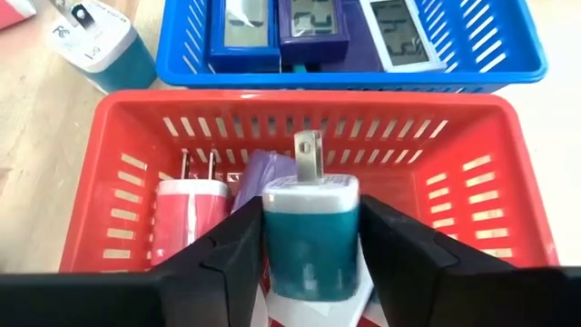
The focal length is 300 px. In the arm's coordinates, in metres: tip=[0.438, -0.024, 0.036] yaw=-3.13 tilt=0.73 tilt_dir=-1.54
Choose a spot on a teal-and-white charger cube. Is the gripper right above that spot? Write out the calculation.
Teal-and-white charger cube: at (310, 231)
Going straight down, the gripper lands at: (317, 211)
Gap right in the image ≈ -0.003 m
Gap up in the image ≈ -0.010 m
Image right, in the arm's axes = (cos(yaw), sin(yaw)) = (cos(-3.13), sin(-3.13)) = (-1.000, -0.012)
Image up, in the arm's axes = (-sin(yaw), cos(yaw)) = (0.012, -1.000)
Move = gap right · image right + gap up · image up = -0.003 · (-1.000, -0.012) + (-0.010) · (0.012, -1.000) = (0.003, 0.010) m
Target = tip + move = (0.438, -0.024) + (0.003, 0.010) = (0.441, -0.014) m
Length of the move = √(0.003² + 0.010²) = 0.010 m
Lined up (within 0.02 m)? 0.010 < 0.02, so yes
